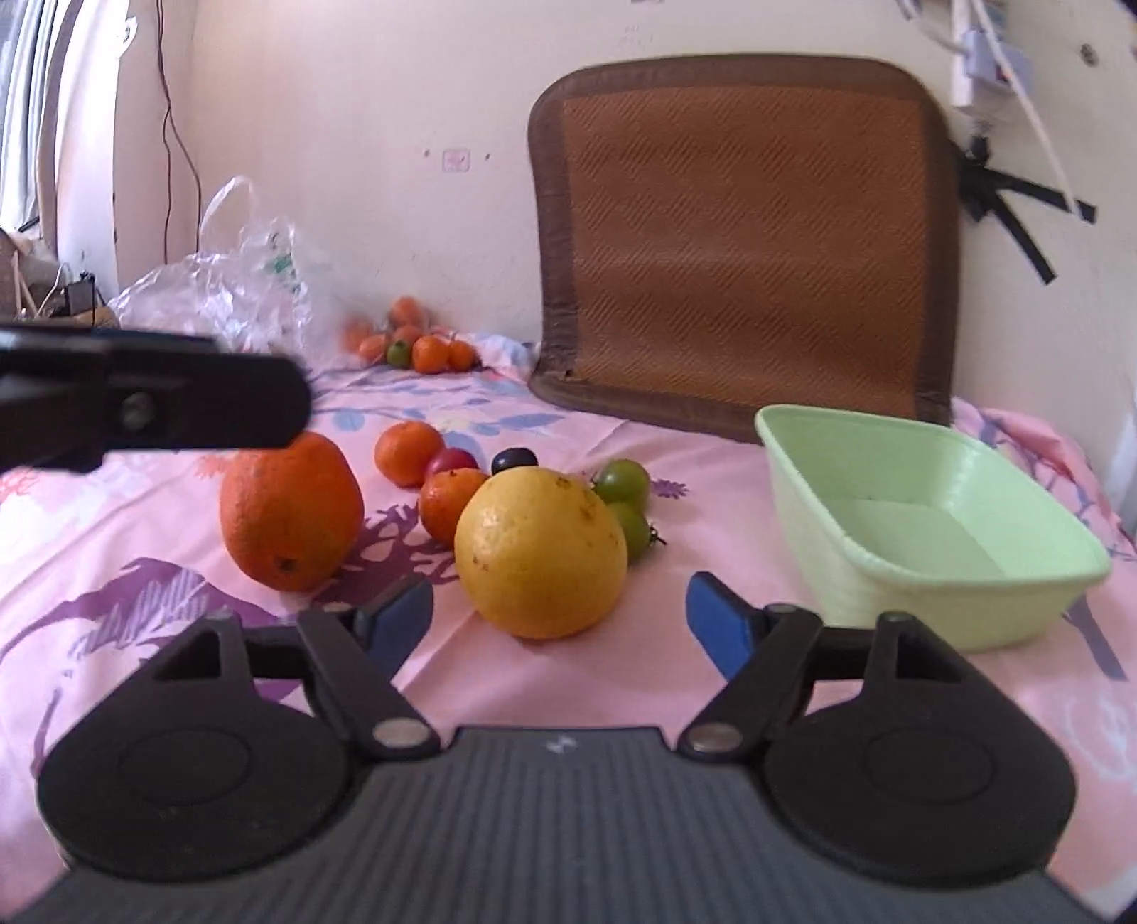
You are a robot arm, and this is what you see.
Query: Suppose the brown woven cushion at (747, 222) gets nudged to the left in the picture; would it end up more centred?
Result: yes
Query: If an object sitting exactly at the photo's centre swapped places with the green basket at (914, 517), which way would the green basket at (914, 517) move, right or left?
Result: left
